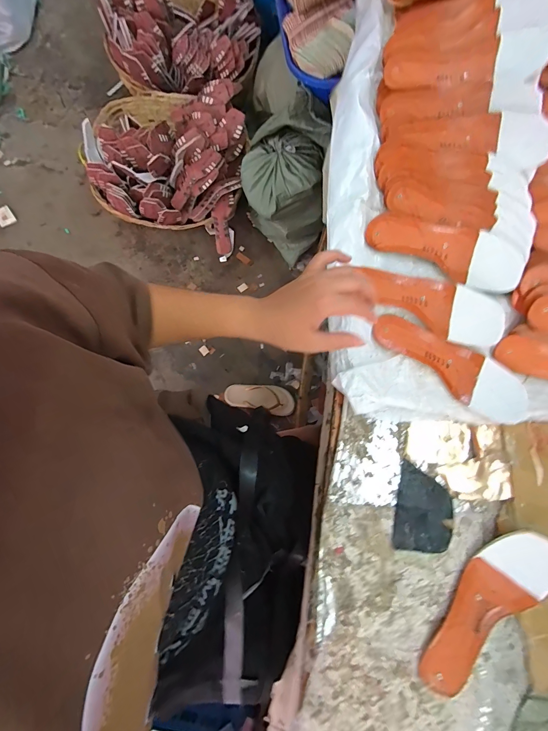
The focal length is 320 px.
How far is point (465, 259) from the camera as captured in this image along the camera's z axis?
1.604 feet

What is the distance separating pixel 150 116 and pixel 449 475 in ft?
5.285

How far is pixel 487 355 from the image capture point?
0.463m

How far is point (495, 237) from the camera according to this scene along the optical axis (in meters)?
0.481

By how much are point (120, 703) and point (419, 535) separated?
37.0cm

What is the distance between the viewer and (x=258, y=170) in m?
1.030

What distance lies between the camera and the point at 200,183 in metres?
1.101

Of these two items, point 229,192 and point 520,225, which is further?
point 229,192

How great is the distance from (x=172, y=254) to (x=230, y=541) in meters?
1.200

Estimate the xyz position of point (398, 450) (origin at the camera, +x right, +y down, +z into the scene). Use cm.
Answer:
(17.8, 12.1, 45.2)

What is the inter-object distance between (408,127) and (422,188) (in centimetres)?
10.9

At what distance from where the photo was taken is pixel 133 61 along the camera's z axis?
116.6 centimetres

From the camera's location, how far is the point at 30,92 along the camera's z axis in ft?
4.906

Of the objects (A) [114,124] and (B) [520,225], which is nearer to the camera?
(B) [520,225]

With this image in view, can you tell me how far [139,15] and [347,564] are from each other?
1840mm

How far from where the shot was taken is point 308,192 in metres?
0.998

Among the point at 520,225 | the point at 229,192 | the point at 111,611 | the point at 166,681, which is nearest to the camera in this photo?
the point at 111,611

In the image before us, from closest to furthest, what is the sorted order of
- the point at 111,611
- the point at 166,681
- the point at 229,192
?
the point at 111,611
the point at 166,681
the point at 229,192

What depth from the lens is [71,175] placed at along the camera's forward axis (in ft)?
4.593

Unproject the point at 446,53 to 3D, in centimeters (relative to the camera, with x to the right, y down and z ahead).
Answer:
(28.0, -50.8, 51.5)

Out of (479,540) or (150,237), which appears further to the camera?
(150,237)

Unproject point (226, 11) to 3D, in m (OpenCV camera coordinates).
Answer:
(-0.183, -1.354, 1.212)

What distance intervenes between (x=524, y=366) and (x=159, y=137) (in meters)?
1.332
